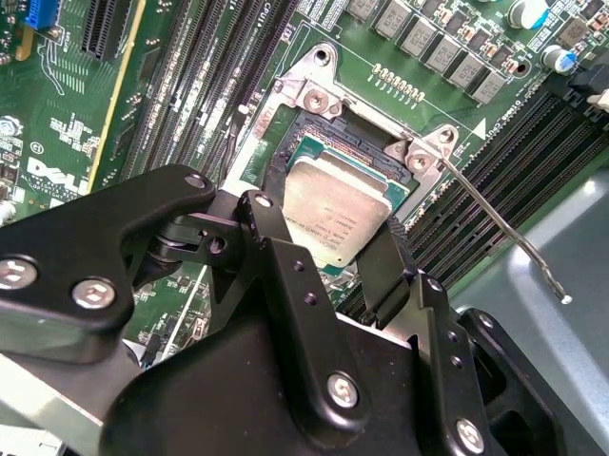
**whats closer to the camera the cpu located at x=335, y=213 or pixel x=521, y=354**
pixel x=521, y=354

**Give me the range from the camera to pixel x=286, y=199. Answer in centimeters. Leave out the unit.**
14.6

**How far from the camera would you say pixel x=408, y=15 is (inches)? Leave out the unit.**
4.6

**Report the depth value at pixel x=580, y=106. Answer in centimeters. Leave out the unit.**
12.3

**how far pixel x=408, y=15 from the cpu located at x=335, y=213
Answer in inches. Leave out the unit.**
2.8

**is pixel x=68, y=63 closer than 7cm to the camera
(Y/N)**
N

